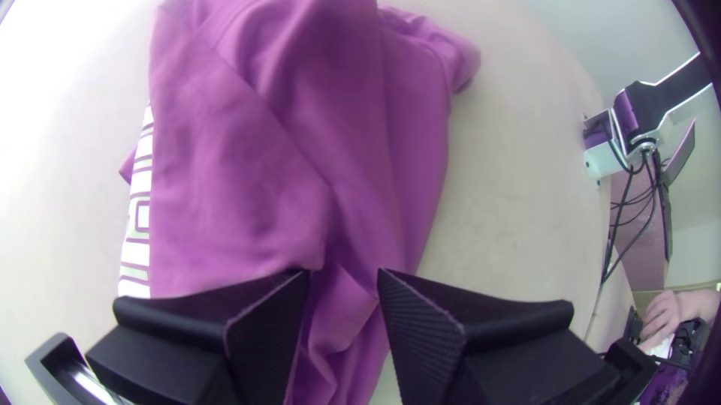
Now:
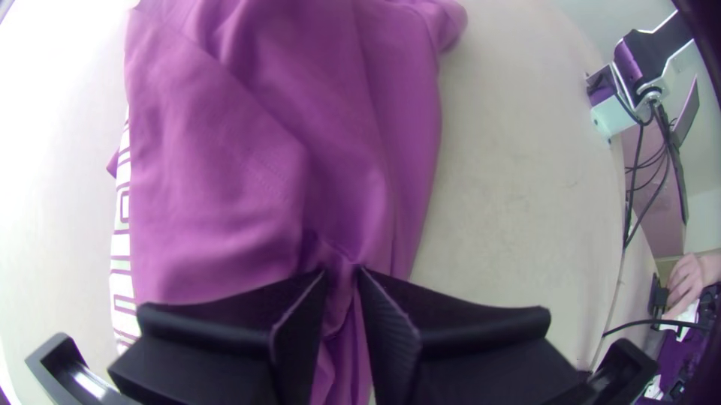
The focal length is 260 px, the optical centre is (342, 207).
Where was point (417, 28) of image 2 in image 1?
[436, 71]
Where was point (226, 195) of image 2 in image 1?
[259, 227]
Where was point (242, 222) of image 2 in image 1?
[272, 253]
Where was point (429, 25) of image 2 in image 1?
[445, 67]
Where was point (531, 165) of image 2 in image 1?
[521, 206]
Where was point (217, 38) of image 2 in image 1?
[256, 67]
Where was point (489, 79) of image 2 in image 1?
[493, 121]
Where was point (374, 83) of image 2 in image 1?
[392, 125]
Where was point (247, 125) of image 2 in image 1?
[281, 163]
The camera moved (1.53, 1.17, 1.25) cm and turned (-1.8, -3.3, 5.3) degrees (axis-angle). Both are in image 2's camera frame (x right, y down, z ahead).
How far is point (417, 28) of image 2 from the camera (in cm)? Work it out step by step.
In image 1: (436, 71)
Lens distortion: too large to triangulate
Estimated depth: about 13.1 cm
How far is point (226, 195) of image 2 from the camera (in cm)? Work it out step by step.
In image 1: (259, 227)
Lens distortion: too large to triangulate
Estimated depth: about 8.7 cm
